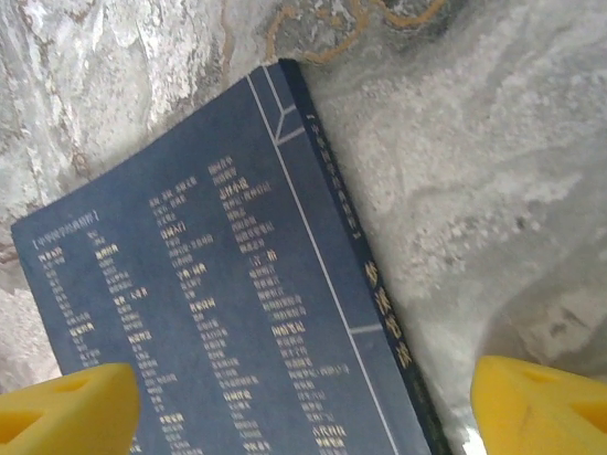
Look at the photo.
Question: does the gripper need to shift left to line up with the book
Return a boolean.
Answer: true

